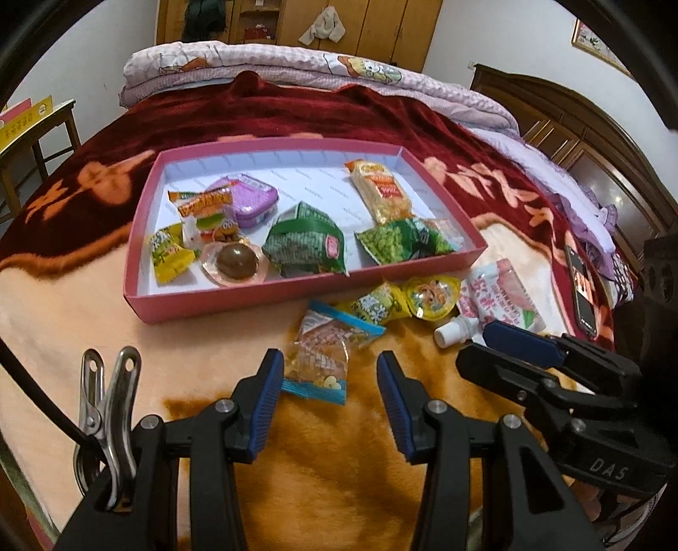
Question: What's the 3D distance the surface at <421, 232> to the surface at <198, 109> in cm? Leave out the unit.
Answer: 50.7

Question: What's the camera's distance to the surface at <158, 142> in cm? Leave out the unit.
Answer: 26.6

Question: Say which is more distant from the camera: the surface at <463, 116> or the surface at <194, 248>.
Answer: surface at <463, 116>

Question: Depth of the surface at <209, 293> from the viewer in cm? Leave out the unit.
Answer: 12.6

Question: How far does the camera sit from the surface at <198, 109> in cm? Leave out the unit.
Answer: 38.4

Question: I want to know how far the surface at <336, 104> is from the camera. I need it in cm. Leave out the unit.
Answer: 53.7

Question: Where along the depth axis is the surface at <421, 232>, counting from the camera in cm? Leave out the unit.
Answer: 17.4

